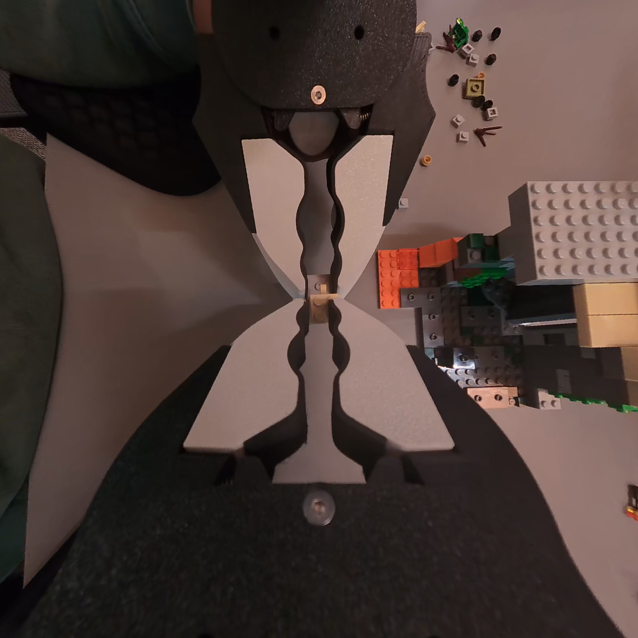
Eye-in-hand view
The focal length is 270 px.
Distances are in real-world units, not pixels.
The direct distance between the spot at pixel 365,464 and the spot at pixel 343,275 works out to 10 cm.
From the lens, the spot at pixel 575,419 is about 22 cm away.
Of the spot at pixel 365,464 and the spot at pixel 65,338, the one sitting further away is the spot at pixel 65,338.
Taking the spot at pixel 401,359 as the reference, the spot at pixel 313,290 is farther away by 8 cm.
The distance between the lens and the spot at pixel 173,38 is 17 cm.
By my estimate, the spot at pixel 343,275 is 15 cm from the camera.
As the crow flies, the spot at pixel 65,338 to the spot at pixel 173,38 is 22 cm.
